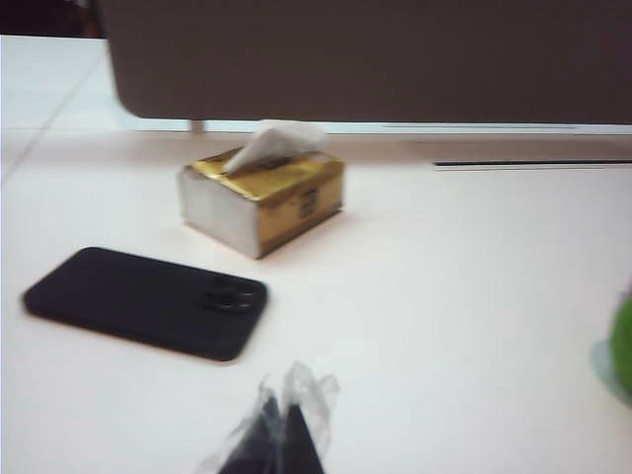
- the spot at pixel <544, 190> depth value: 0.58 m
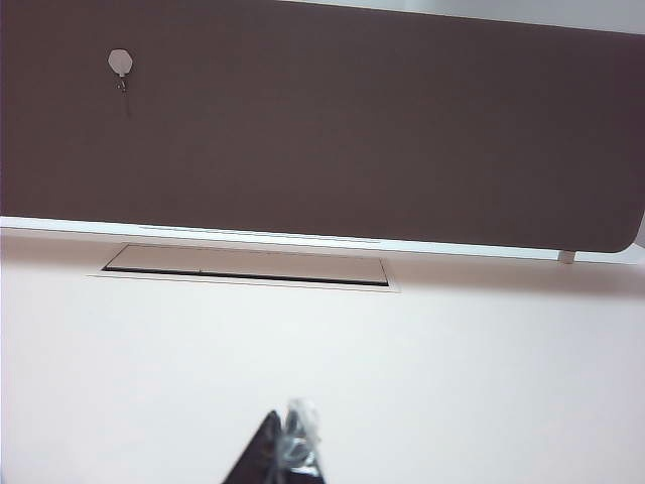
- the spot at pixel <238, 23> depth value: 0.60 m
